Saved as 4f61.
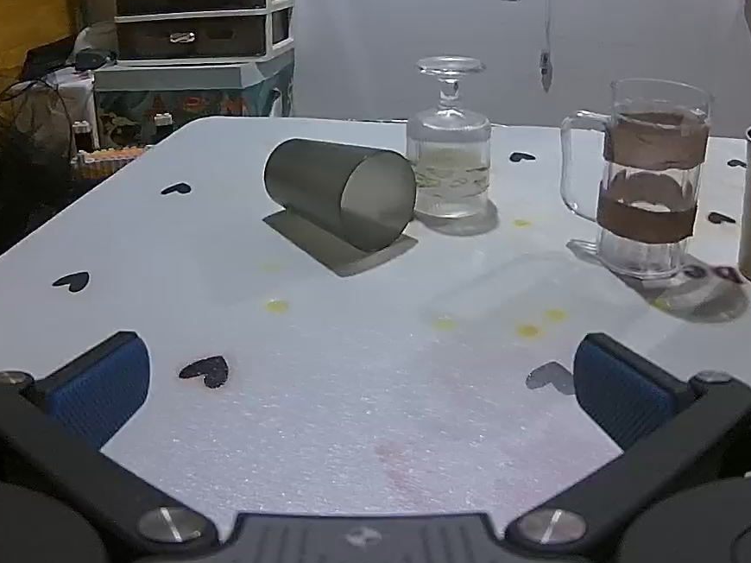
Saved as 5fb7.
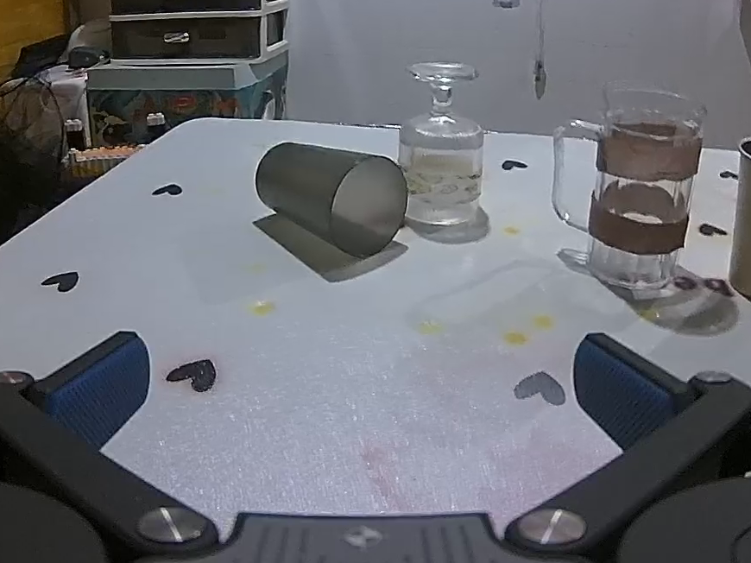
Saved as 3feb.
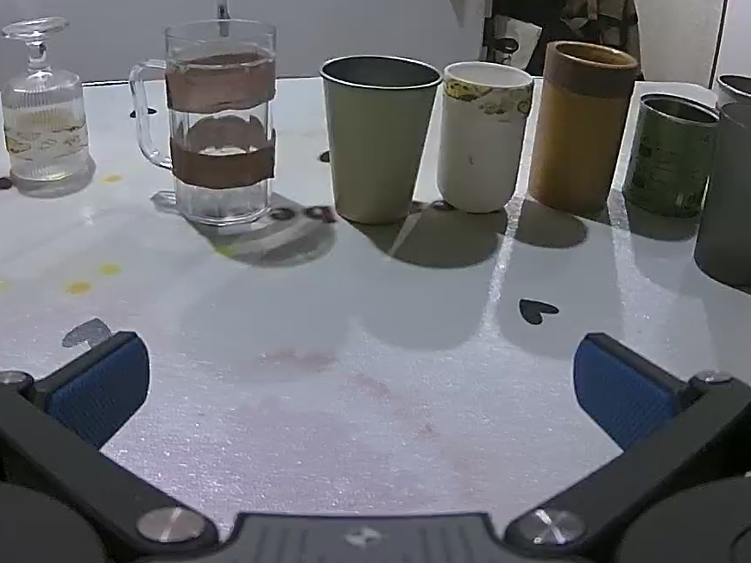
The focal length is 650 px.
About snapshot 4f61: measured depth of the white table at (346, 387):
0.331 m
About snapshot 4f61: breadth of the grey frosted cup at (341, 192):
0.067 m
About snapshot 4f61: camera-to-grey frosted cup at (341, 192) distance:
0.444 m
